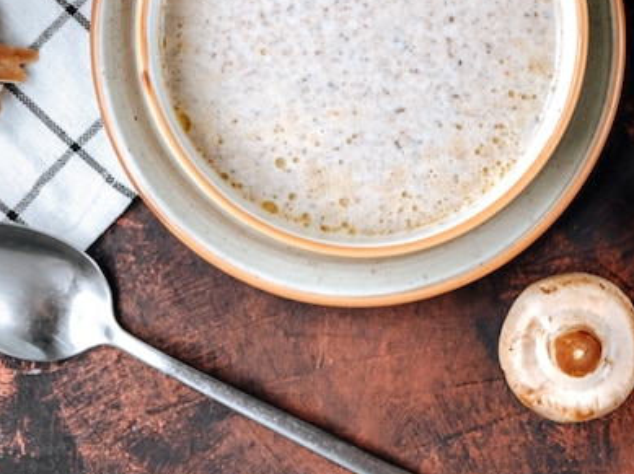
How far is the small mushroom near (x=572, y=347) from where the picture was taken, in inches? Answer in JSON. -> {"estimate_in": 22.5}
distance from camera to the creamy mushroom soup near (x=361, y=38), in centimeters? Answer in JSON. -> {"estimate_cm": 55.4}
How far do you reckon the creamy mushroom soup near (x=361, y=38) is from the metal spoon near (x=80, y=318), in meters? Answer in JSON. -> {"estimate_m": 0.136}
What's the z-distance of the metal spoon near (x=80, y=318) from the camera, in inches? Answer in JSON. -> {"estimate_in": 23.3}
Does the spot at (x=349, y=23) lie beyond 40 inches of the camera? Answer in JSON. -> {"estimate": false}
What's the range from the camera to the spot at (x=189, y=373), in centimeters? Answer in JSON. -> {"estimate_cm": 59.2}
